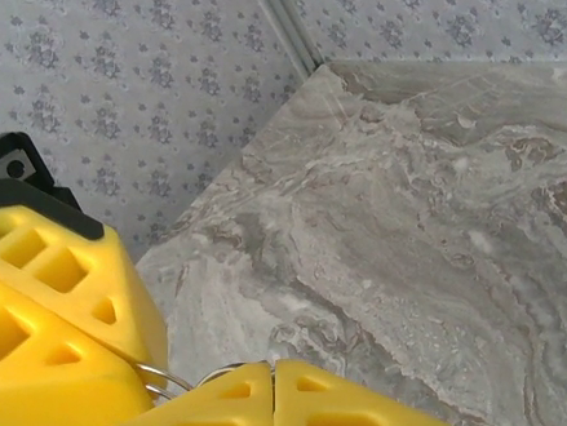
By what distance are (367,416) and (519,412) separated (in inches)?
13.78

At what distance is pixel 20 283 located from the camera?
4.20 inches

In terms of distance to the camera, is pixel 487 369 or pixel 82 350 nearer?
pixel 82 350

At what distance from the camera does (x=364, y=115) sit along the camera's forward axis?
0.71 meters

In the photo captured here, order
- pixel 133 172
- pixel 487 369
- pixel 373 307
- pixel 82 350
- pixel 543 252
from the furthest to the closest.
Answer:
pixel 133 172 → pixel 373 307 → pixel 543 252 → pixel 487 369 → pixel 82 350

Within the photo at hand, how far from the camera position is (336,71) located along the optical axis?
0.83 m

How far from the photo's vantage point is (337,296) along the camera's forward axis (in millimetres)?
515

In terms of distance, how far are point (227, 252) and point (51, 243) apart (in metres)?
0.53

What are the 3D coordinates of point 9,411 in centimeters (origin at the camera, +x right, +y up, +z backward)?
(-5.1, -3.7, -9.3)

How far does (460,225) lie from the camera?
500mm

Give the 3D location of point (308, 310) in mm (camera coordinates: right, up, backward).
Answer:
(25, -100, -522)

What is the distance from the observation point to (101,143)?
2.393 ft

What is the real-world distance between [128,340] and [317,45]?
864 mm

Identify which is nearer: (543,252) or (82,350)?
(82,350)

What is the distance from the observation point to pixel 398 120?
2.165ft

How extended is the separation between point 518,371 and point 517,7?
427mm

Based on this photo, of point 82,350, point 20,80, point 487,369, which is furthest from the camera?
point 20,80

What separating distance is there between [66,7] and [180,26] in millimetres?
171

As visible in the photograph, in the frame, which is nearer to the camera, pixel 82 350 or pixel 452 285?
pixel 82 350

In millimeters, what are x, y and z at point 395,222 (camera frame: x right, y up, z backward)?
(119, -10, -543)

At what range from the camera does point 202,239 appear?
696mm

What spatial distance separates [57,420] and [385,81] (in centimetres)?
71.0

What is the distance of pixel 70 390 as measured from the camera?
94mm
